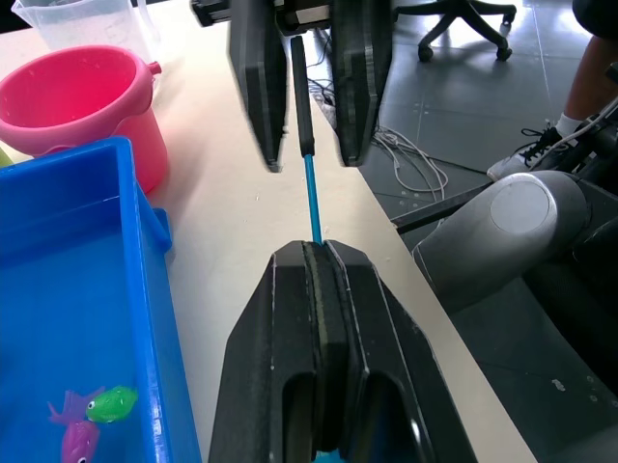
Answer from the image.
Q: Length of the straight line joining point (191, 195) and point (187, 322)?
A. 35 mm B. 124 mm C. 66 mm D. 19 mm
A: B.
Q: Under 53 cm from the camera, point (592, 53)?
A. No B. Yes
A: A.
